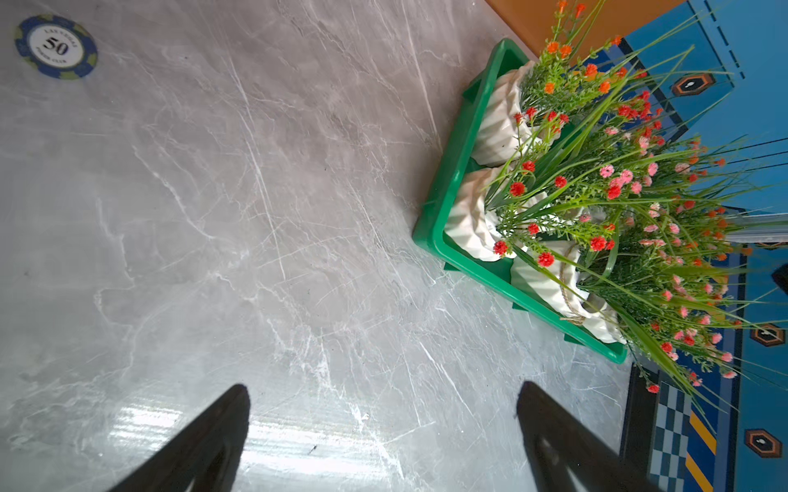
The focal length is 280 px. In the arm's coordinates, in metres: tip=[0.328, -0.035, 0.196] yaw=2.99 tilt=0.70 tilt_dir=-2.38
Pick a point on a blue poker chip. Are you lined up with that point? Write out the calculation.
Blue poker chip: pixel (64, 62)
Going straight down, the gripper lands at: (296, 313)
Error right in the picture ≈ -0.161 m
Error up in the picture ≈ 0.178 m
Picture right, in the arm's axes = (cos(yaw), sin(yaw)) = (cos(2.99), sin(2.99)) = (-0.989, 0.151)
Picture up, in the arm's axes = (-sin(yaw), cos(yaw)) = (-0.151, -0.989)
Move = error right × picture right + error up × picture up = -0.161 × (-0.989, 0.151) + 0.178 × (-0.151, -0.989) = (0.132, -0.200) m
New position = tip + move = (0.328, -0.035) + (0.132, -0.200) = (0.460, -0.235) m
Distance to move = √(0.132² + (-0.200)²) = 0.240 m
Lined up (within 0.02 m)? 0.240 ≥ 0.02, so no
